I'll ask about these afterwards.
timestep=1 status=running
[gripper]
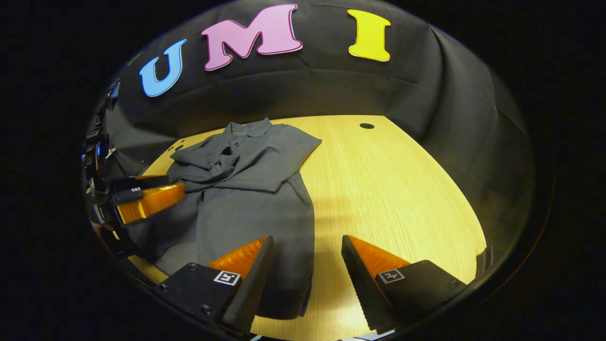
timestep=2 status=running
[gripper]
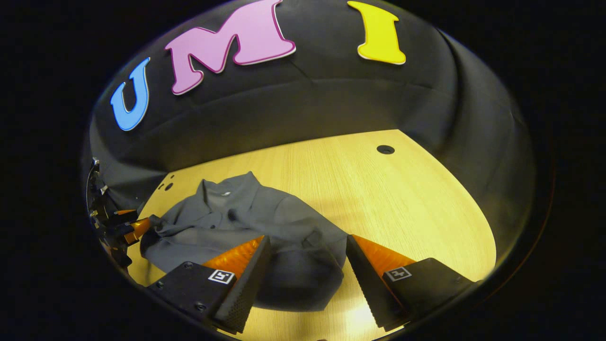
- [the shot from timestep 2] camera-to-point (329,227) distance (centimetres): 22.8
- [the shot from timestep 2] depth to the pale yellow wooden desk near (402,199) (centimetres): 25.3
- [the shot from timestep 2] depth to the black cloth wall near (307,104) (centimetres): 38.4
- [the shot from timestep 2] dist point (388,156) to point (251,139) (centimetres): 42.7
